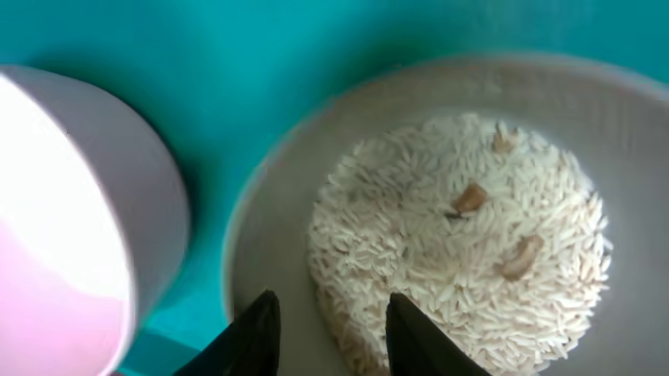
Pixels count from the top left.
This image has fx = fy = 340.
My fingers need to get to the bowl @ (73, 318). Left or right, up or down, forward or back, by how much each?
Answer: 110 millimeters left, 39 millimeters down, 34 millimeters forward
